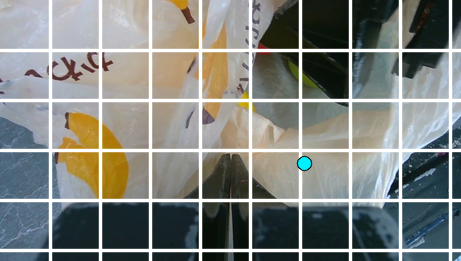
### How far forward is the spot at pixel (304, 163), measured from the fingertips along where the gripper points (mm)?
9

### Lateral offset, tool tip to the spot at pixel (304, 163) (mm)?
right by 53

